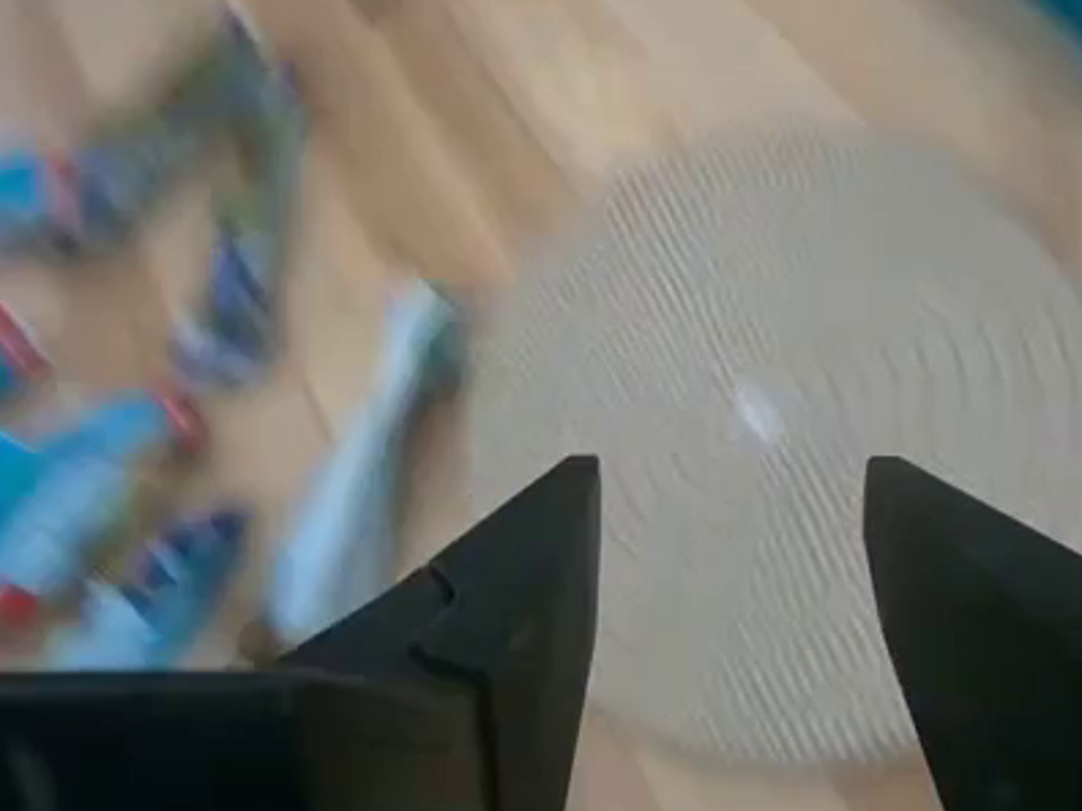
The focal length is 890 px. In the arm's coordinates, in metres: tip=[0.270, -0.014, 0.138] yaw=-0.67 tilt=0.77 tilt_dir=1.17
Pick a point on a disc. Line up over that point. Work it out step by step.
Disc: pixel (799, 413)
Where the gripper would land: (828, 602)
Gap right in the picture: about -0.005 m
Gap up in the picture: about 0.055 m
Picture right, in the arm's axes = (cos(yaw), sin(yaw)) = (cos(-0.67), sin(-0.67)) = (0.784, -0.621)
Picture up, in the arm's axes = (-sin(yaw), cos(yaw)) = (0.621, 0.784)
Move = gap right * picture right + gap up * picture up = -0.005 * (0.784, -0.621) + 0.055 * (0.621, 0.784) = (0.030, 0.046) m
Goal = tip + move = (0.270, -0.014) + (0.030, 0.046) = (0.300, 0.032) m
Length of the move = sqrt(0.030^2 + 0.046^2) = 0.055 m
Lined up before moving (within 0.02 m)? 0.055 >= 0.02, so no
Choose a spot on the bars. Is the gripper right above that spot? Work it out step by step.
Bars: pixel (47, 471)
Where the gripper would land: (828, 602)
Gap right in the picture: about -0.264 m
Gap up in the picture: about 0.048 m
Picture right, in the arm's axes = (cos(yaw), sin(yaw)) = (cos(-0.67), sin(-0.67)) = (0.784, -0.621)
Picture up, in the arm's axes = (-sin(yaw), cos(yaw)) = (0.621, 0.784)
Move = gap right * picture right + gap up * picture up = -0.264 * (0.784, -0.621) + 0.048 * (0.621, 0.784) = (-0.177, 0.202) m
Goal = tip + move = (0.270, -0.014) + (-0.177, 0.202) = (0.093, 0.188) m
Length of the move = sqrt((-0.177)^2 + 0.202^2) = 0.269 m
Lined up (within 0.02 m)? 0.269 >= 0.02, so no
